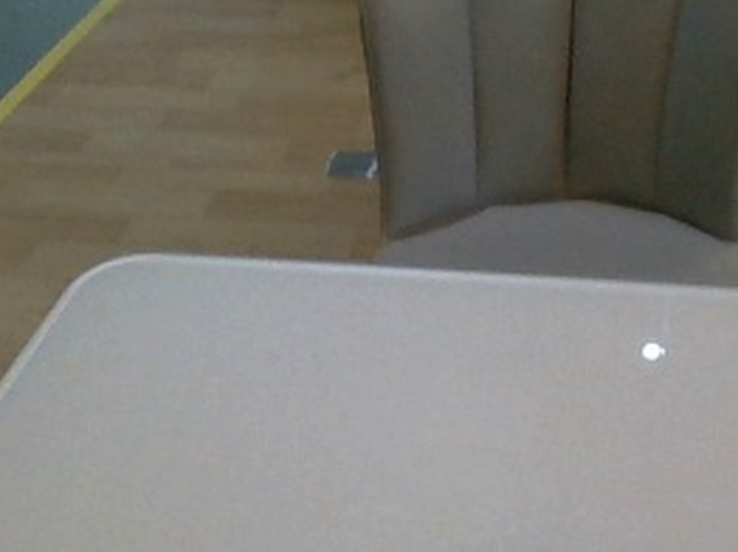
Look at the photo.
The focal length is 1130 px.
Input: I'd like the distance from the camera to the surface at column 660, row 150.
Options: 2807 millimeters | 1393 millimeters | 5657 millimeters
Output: 1393 millimeters
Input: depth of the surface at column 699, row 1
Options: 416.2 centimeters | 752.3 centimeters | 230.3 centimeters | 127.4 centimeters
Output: 127.4 centimeters
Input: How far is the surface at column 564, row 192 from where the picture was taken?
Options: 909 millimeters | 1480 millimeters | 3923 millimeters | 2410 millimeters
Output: 1480 millimeters
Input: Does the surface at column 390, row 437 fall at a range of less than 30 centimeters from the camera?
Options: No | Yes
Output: No
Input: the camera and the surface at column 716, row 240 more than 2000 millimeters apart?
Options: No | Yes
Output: No
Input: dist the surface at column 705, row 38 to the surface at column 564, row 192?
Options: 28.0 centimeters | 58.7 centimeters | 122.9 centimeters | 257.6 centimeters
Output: 28.0 centimeters
